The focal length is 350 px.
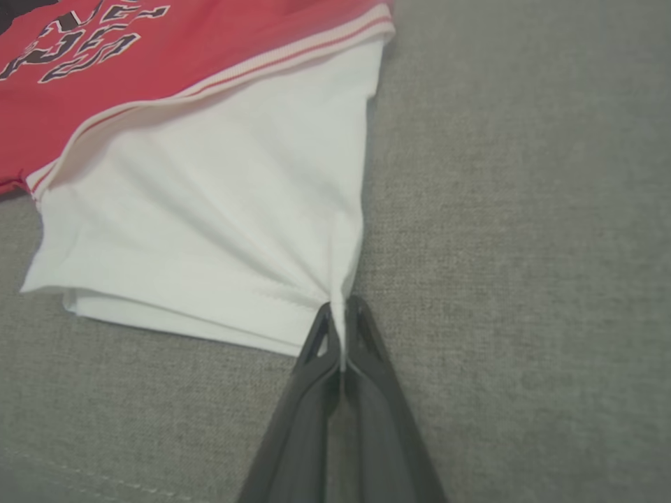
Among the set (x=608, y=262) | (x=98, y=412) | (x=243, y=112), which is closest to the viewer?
(x=608, y=262)

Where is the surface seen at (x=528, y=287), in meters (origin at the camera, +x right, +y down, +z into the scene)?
(0.052, 0.010, 0.091)

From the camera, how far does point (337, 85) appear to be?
0.14 meters

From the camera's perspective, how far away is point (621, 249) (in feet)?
0.29

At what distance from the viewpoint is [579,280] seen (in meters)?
0.09

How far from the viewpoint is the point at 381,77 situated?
142 mm

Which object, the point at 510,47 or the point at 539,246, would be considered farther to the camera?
the point at 510,47

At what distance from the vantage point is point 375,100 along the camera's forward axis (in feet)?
0.46

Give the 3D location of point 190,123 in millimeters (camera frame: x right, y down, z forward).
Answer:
(-65, -57, 158)

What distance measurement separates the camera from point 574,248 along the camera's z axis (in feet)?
0.30

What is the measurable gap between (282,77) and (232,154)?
1.58 inches

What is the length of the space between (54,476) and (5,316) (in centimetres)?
7.5

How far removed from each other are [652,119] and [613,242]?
0.04 meters

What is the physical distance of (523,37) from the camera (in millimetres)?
127

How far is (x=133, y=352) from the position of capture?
4.53 inches

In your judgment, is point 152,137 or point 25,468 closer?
point 25,468

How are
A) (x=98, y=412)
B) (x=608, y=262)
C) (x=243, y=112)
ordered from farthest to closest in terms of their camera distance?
(x=243, y=112) → (x=98, y=412) → (x=608, y=262)

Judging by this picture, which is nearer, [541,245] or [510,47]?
[541,245]

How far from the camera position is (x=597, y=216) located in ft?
0.30

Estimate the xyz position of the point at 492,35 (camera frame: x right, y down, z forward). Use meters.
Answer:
(0.058, -0.081, 0.133)

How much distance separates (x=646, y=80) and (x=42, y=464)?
8.91 inches
